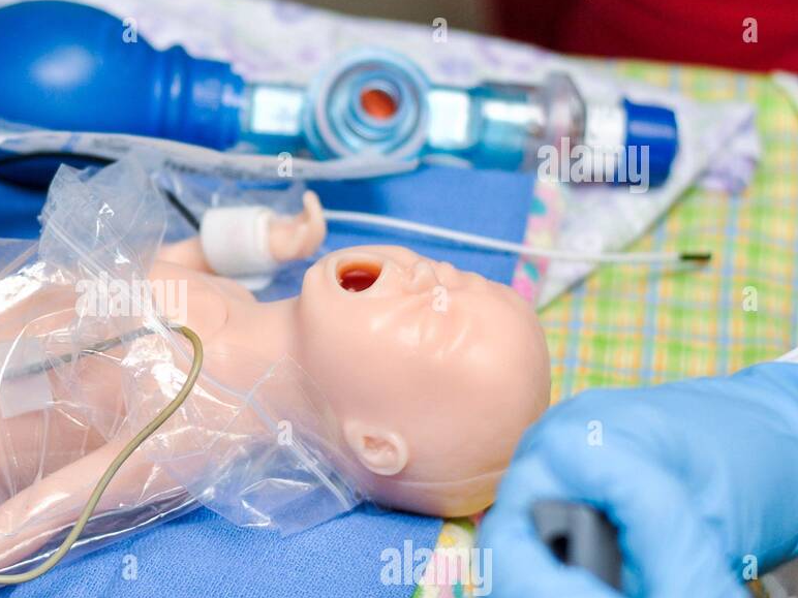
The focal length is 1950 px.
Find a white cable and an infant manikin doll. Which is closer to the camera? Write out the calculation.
White cable: pixel (515, 247), depth ≈ 89.2 cm
Infant manikin doll: pixel (60, 431), depth ≈ 79.2 cm
Compare the depths: 79.2 < 89.2
Closer: infant manikin doll
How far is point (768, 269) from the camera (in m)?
0.925
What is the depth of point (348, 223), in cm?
91.1
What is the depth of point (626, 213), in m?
0.943
